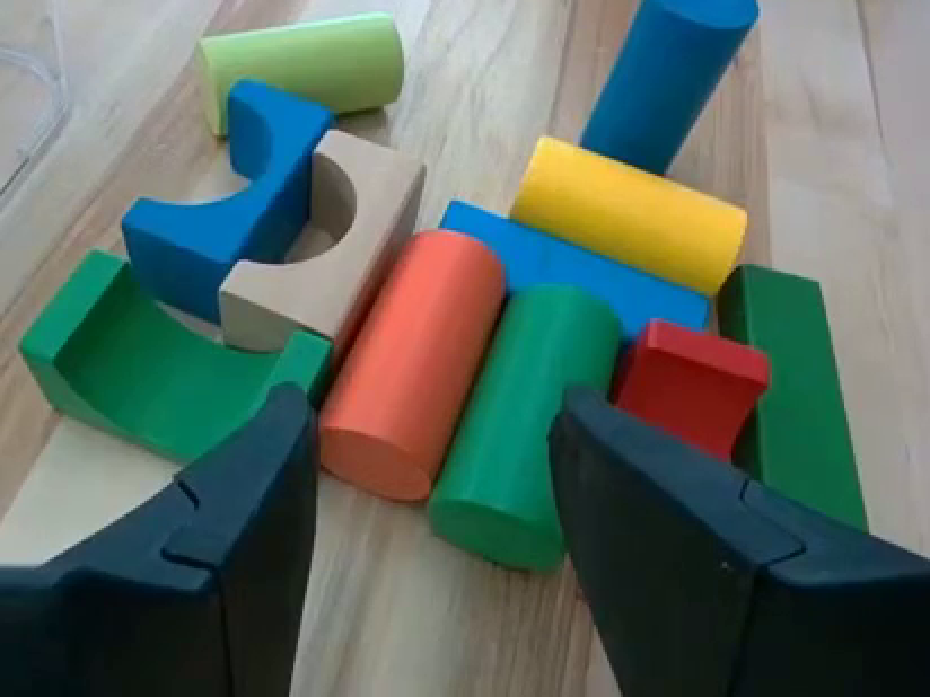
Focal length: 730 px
<question>In the image from the wrist camera, what shift lines the gripper up on the yellow cylinder seen at (633, 215)?
Options: left by 6 cm / up by 1 cm | right by 6 cm / up by 1 cm</question>
<answer>right by 6 cm / up by 1 cm</answer>
<question>Is the green wooden cylinder seen at (522, 416) on the left or right of the gripper as seen in the photo?
Options: left | right</question>
<answer>right</answer>
<question>Fingertips to the orange wooden cylinder seen at (414, 355): how far?
Options: 5 cm | 9 cm</question>
<answer>5 cm</answer>
